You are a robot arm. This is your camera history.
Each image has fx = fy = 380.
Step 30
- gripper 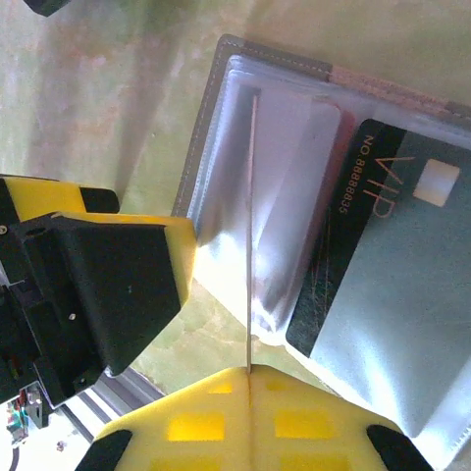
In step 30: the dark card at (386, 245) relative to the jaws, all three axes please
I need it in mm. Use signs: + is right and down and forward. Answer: 43, -20, 36
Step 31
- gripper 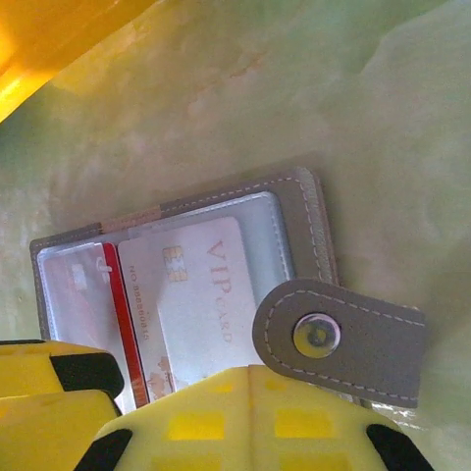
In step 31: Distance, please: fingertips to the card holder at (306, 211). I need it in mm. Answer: 47
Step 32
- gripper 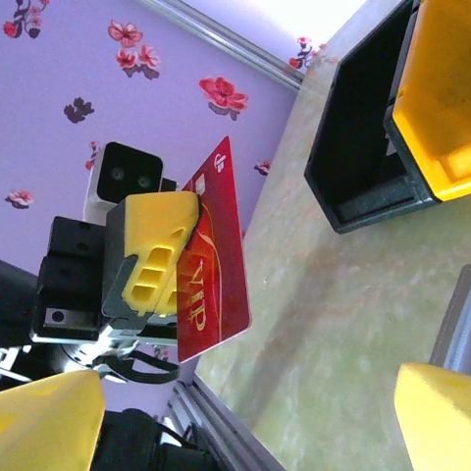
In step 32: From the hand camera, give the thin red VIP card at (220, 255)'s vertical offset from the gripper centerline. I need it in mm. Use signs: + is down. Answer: -3
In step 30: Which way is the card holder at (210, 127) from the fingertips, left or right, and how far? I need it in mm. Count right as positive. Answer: -16
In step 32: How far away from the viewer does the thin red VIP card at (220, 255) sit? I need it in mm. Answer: 149
